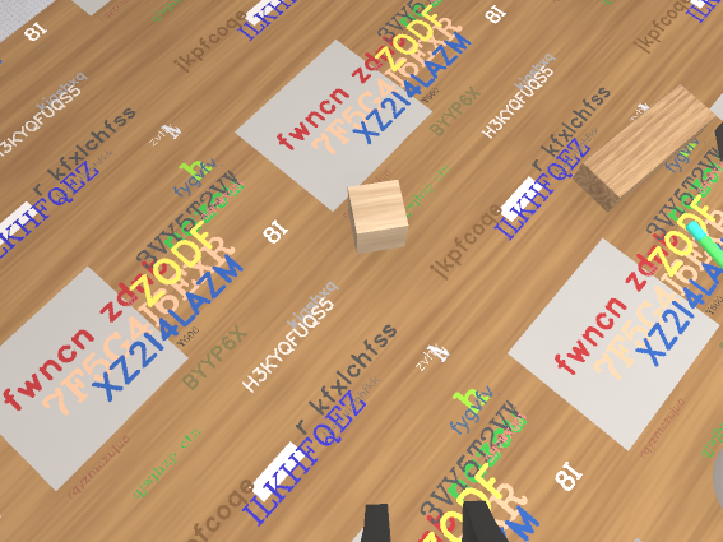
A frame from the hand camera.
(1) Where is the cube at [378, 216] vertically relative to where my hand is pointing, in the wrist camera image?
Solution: 5 mm up.
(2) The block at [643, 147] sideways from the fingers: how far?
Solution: 175 mm right.
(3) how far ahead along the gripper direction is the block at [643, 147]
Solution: 343 mm.
